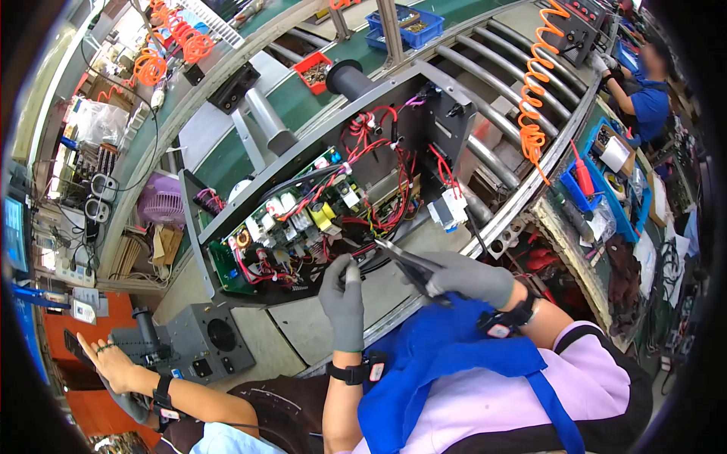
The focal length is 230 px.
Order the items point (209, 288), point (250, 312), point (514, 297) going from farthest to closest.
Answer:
point (250, 312), point (514, 297), point (209, 288)

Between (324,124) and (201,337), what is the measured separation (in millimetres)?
659

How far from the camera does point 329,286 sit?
1.170ft

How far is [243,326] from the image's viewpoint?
2.154ft

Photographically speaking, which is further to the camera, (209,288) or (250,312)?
(250,312)

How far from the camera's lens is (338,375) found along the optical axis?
0.308m

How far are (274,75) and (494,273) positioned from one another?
1107 mm

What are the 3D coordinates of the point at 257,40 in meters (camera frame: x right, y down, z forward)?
(-0.251, -0.433, 0.406)

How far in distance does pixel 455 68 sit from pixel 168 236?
181.7 cm

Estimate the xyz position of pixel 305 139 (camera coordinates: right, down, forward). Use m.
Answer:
(-0.058, -0.084, 0.236)

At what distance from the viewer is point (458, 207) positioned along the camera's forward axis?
440 mm

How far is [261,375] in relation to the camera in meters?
0.608

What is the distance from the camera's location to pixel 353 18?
0.808 m

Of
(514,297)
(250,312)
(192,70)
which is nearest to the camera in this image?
(514,297)

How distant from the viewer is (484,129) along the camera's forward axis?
77.0 centimetres

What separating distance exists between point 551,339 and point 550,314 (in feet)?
0.150

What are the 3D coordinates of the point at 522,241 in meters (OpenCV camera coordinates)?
(0.669, 0.096, 0.788)

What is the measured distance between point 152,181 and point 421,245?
81.3cm

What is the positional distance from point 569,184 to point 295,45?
1.603 meters

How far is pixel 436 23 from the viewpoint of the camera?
67.3 cm

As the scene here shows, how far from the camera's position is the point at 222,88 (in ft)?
2.458

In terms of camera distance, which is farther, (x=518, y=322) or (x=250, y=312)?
(x=250, y=312)
